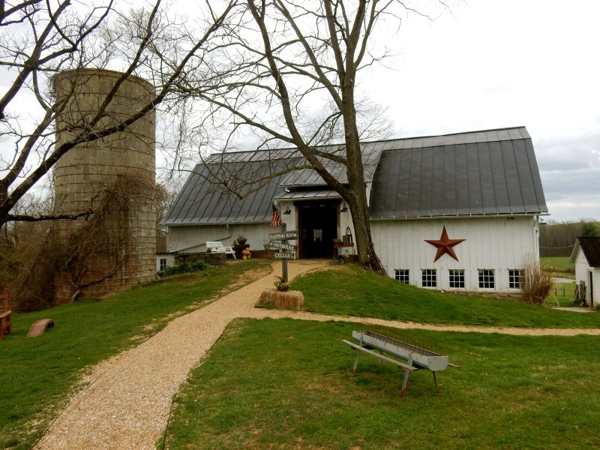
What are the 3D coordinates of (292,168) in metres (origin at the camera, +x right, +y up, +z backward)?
(-0.29, 2.06, -16.66)

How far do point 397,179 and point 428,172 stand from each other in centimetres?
151

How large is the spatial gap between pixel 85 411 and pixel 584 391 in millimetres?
6916

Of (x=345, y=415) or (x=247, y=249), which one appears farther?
(x=247, y=249)

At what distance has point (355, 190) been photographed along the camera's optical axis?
17.9 meters

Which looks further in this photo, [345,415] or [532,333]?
[532,333]

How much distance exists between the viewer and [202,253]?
2025 cm

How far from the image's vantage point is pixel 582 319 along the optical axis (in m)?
14.4

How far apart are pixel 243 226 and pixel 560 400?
18.4 m

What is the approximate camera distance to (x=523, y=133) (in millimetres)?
22156

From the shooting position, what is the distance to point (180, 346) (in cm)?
922

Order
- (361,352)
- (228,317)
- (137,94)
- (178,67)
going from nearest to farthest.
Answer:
(178,67) < (361,352) < (228,317) < (137,94)

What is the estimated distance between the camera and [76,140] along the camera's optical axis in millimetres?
6133

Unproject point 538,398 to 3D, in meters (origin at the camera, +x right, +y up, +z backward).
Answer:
(3.21, -2.33, -6.15)

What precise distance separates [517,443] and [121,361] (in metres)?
6.65

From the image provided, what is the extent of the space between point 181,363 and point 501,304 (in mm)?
11593

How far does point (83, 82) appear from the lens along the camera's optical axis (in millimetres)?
6195

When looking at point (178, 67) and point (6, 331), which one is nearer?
point (178, 67)

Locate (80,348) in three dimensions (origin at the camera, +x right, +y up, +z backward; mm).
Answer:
(-4612, -2594, -9633)

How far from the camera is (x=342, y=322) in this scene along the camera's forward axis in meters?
11.2

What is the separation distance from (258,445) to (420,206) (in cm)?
1617

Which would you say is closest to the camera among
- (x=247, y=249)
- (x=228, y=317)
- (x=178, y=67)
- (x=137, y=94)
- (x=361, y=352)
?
(x=178, y=67)

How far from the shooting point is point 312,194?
20422mm
